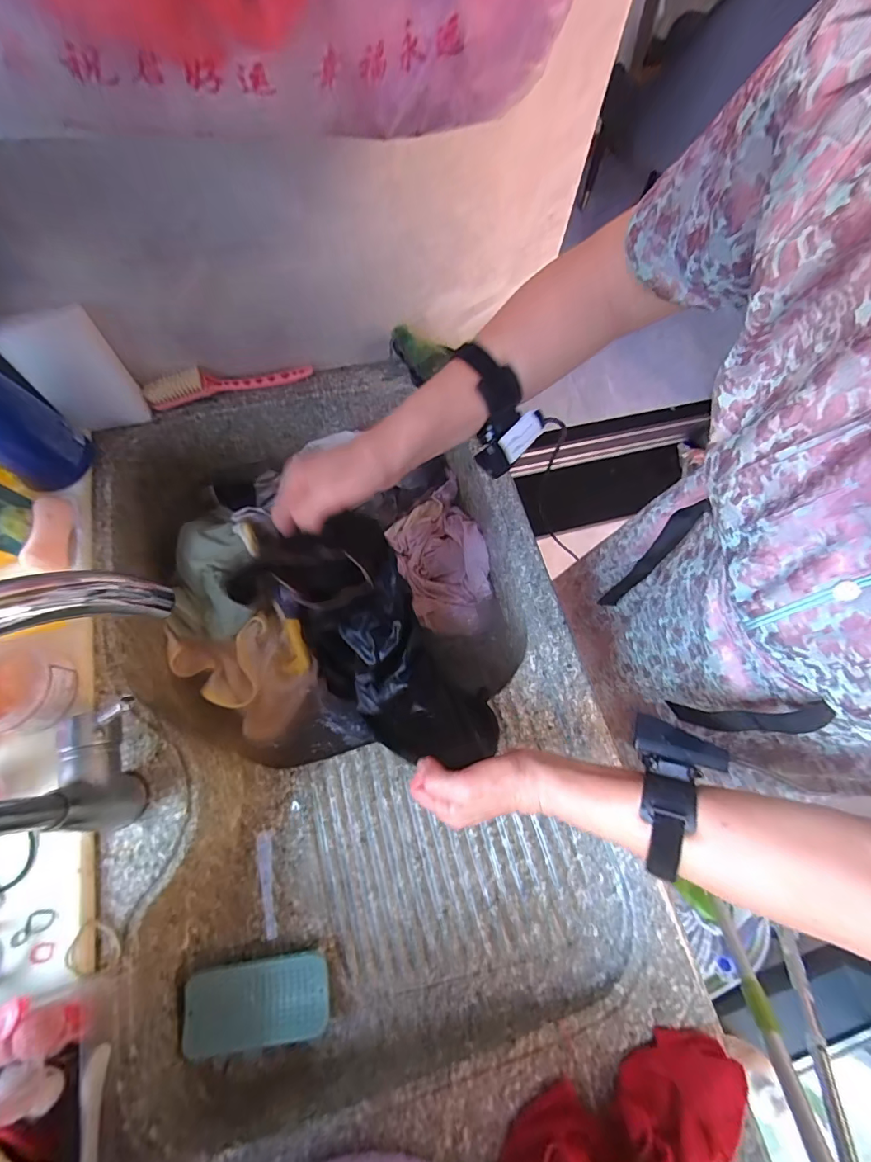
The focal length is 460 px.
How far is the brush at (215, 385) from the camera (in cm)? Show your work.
Opposite edges: (146, 401), (311, 367)
True size across the view ~ 23.1 cm
Size in the image = sqrt((311 - 146)**2 + (401 - 367)**2) = 168 px
Depth = focal length * true size / size in the image = 460 * 23.1 / 168 = 63.2 cm
